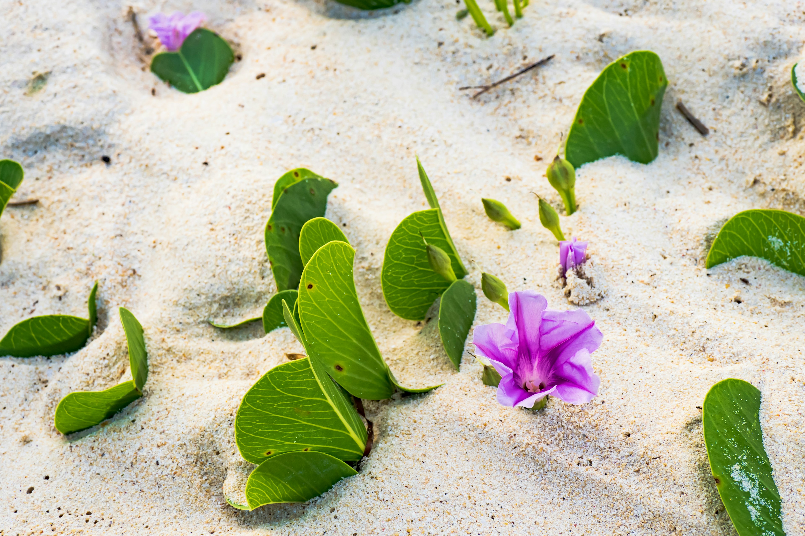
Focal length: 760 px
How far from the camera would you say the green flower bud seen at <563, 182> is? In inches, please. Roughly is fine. 14 inches
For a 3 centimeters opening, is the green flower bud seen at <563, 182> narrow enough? Yes
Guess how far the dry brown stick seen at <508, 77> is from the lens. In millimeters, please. 423 millimeters
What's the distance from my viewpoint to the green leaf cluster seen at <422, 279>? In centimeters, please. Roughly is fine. 33 centimeters
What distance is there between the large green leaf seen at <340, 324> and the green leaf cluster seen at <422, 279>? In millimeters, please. 55 millimeters
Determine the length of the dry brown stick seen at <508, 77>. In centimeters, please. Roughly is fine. 6 centimeters
